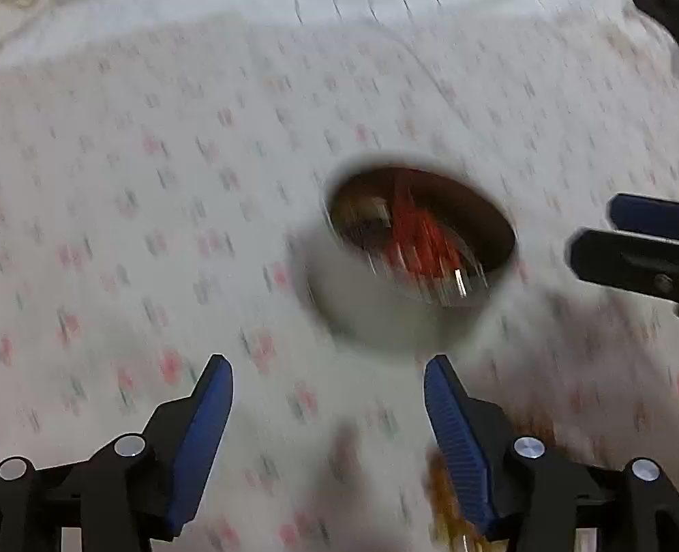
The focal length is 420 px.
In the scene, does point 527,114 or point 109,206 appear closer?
point 109,206

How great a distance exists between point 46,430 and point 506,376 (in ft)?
0.717

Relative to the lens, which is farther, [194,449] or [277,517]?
[277,517]

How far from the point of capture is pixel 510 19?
49.6cm

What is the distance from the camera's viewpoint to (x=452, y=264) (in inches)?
8.45

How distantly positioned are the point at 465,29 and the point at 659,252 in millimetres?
444

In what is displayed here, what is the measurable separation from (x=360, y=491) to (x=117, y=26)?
1.724 ft

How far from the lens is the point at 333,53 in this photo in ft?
1.200

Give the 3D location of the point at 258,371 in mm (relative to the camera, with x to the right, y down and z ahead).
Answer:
(-35, 41, 175)

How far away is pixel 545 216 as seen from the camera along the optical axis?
0.842 ft

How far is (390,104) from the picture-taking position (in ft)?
1.077

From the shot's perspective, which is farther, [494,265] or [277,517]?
[494,265]

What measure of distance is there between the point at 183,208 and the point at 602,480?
228 millimetres

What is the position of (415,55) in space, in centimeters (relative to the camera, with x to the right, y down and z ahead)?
(7.8, -21.9, 37.5)

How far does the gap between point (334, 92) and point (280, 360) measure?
245mm

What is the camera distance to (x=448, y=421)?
3.95 inches

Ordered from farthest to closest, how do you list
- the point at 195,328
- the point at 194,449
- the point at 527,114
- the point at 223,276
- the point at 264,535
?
1. the point at 527,114
2. the point at 223,276
3. the point at 195,328
4. the point at 264,535
5. the point at 194,449

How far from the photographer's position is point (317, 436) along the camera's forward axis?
16.3cm

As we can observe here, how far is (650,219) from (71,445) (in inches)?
11.24

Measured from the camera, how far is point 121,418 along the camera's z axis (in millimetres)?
157

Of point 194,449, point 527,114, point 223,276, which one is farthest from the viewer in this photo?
point 527,114

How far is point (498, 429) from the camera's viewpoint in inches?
3.44

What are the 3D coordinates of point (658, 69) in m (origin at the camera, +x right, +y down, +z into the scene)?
(0.570, -0.353, 0.515)
